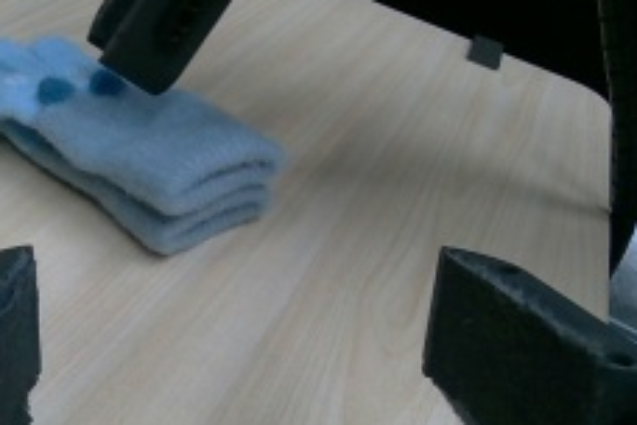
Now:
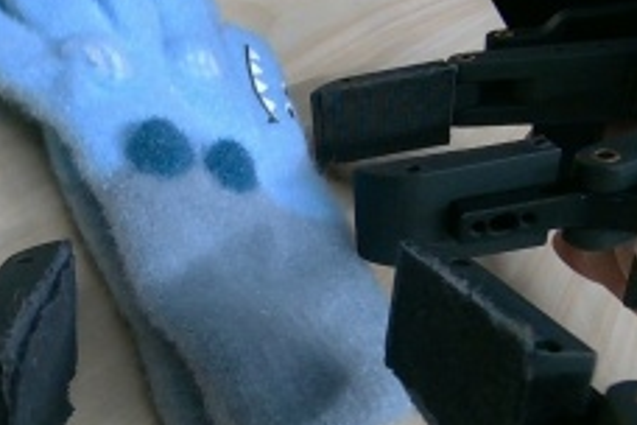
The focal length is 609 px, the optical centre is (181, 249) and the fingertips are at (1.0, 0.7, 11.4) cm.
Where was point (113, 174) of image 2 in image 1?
[35, 113]
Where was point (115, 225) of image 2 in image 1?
[50, 137]
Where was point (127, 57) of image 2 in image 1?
[26, 76]
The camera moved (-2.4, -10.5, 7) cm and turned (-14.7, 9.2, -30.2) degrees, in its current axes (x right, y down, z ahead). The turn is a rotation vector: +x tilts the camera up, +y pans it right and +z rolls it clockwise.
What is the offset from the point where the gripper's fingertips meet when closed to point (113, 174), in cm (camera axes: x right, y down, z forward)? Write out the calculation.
Match in image 1: (35, 113)
Lens distortion: small
Without the rotation = (35, 113) rotated by (14.7, -9.2, 30.2) degrees = (57, -164)
Parallax in y = -164 − 174 = -338 px
Pixels from centre = -164 − 249 = -413 px
Depth = (focal length × move down − pixels from centre × move ahead) / parallax = (609 × (-10.5) − (-413) × 7) / (-338) = (-6394.5 − (-2891)) / (-338) = -3503.5 / (-338) = 10.4 cm
Right of the camera = (x − centre x) × depth / focal length = (113 − 181) × 10.4 / 609 = -1.2 cm
Down from the camera = (y − centre y) × depth / focal length = (174 − 249) × 10.4 / 609 = -1.3 cm
From the fingertips = (right, down, depth) − fingertips = (-1.2, -1.3, 10.4) − (1.0, 0.7, 11.4) = (-2.2, -2.0, -1.0) cm
Between the fingers? no
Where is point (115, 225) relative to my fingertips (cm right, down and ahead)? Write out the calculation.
Match in image 1: (50, 137)
Lens distortion: small
Without the rotation = (50, 137) rotated by (14.7, -9.2, 30.2) degrees = (60, -126)
Parallax in y = -126 − 225 = -351 px
Pixels from centre = -126 − 249 = -375 px
Depth = (focal length × move down − pixels from centre × move ahead) / parallax = (609 × (-10.5) − (-375) × 7) / (-351) = (-6394.5 − (-2625)) / (-351) = -3769.5 / (-351) = 10.7 cm
Right of the camera = (x − centre x) × depth / focal length = (115 − 181) × 10.7 / 609 = -1.2 cm
Down from the camera = (y − centre y) × depth / focal length = (225 − 249) × 10.7 / 609 = -0.4 cm
From the fingertips = (right, down, depth) − fingertips = (-1.2, -0.4, 10.7) − (1.0, 0.7, 11.4) = (-2.2, -1.1, -0.7) cm
Between the fingers? maybe
